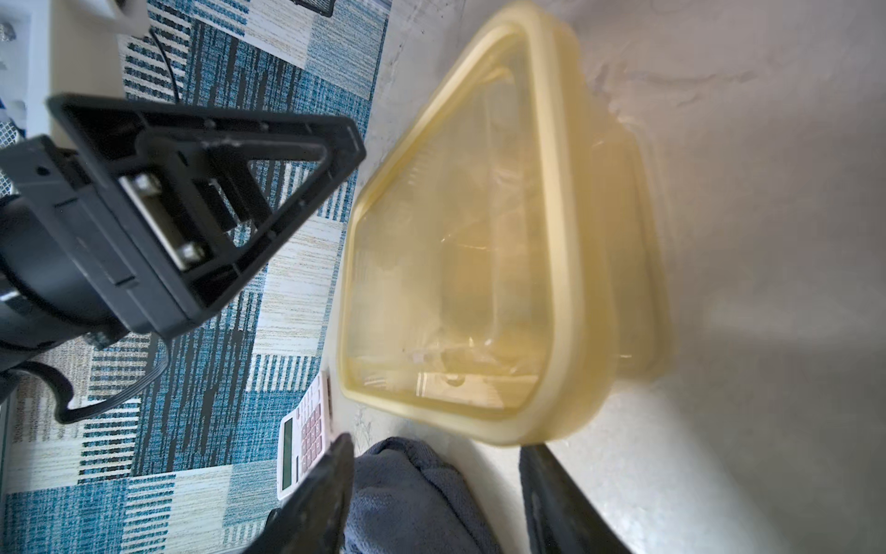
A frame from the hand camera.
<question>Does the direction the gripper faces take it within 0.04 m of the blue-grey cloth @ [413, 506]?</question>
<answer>no</answer>
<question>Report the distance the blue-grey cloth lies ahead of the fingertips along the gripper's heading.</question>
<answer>about 0.031 m</answer>
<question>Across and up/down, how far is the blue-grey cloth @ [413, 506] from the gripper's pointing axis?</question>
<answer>left 0.013 m, down 0.084 m</answer>
